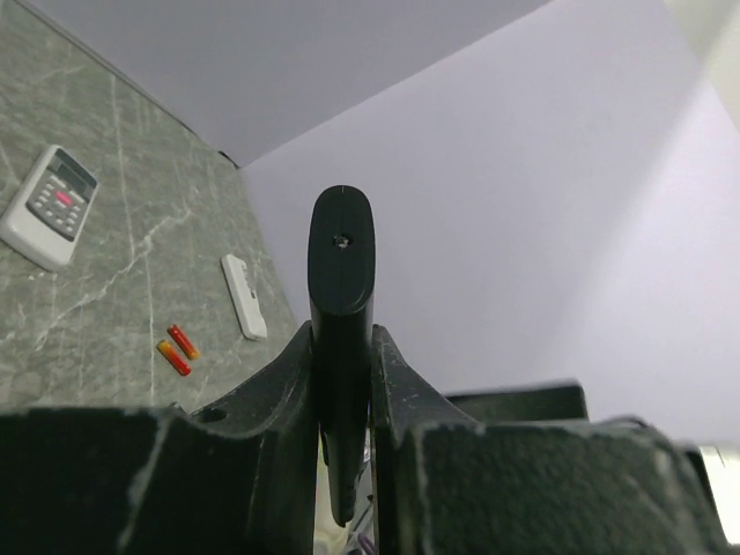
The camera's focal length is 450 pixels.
[request] How far off is the point at 441,289 from the black remote control at 342,272?
A) 763 millimetres B) 2607 millimetres C) 413 millimetres D) 1411 millimetres
[reply] A
[request] From the camera, how far is the black remote control at 342,272?
A) 94 millimetres B) 47 millimetres
[reply] A
[request] From this vantage point, how far off is the point at 49,127?
A) 269 millimetres B) 445 millimetres C) 163 millimetres
[reply] B
[request] Depth-wise, how much farther is the point at 465,71 than the point at 177,186?
A) 465 millimetres B) 131 millimetres C) 247 millimetres
[reply] C
[request] In this picture, how far from the camera is the point at 589,147?
A) 1516 millimetres B) 445 millimetres C) 821 millimetres D) 2798 millimetres
[reply] C
